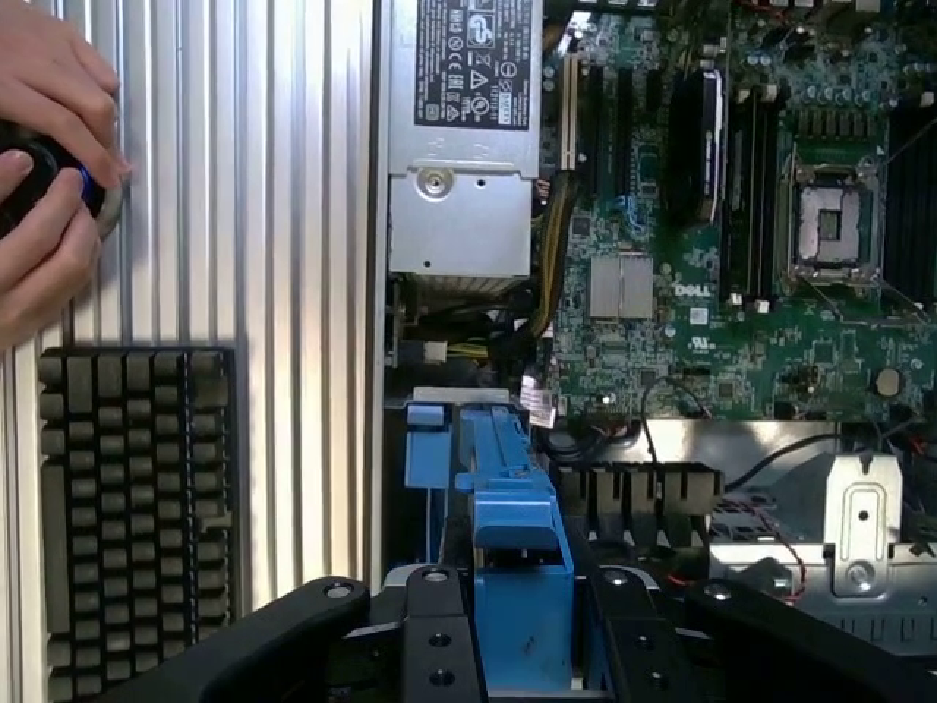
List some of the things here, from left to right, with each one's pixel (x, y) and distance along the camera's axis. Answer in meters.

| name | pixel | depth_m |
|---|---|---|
| black keyboard | [138, 478] | 0.385 |
| silver power supply | [464, 134] | 0.252 |
| green computer motherboard | [805, 289] | 0.418 |
| silver metal bracket | [863, 511] | 0.341 |

